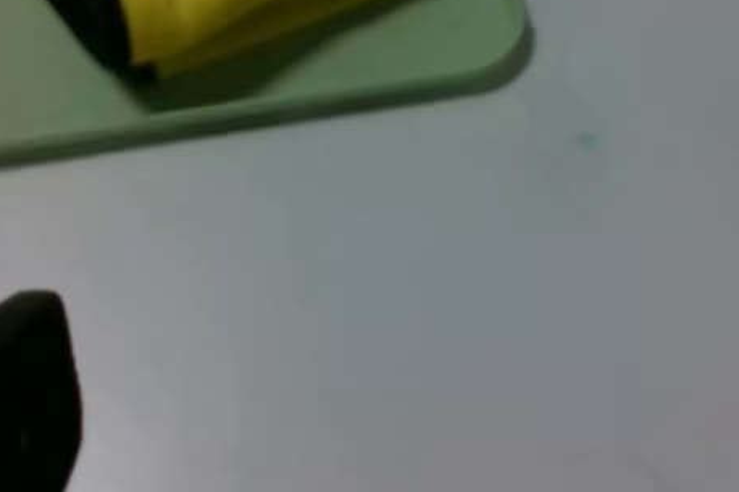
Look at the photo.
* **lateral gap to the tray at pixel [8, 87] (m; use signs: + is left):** +0.184
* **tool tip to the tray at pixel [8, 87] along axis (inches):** 11.2
